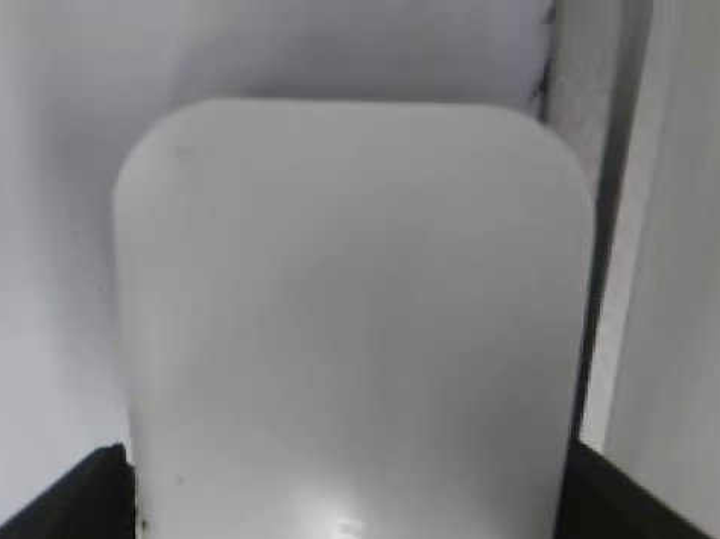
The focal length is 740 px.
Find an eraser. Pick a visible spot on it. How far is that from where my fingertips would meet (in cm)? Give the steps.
Where the fingertips would meet: pixel (333, 492), depth ≈ 12.1 cm
Eraser: pixel (347, 472), depth ≈ 10.5 cm
Forward = object depth - fingertip depth = 10.5 - 12.1 = -1.6 cm
Right of the fingertips ≈ 0.2 cm
Down from the fingertips ≈ -0.6 cm
Total distance = √(forward² + right² + down²) = √((-1.6)² + 0.2² + (-0.6)²) = 1.7 cm
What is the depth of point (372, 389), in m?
0.101
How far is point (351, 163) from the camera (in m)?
0.092
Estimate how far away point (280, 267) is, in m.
0.096
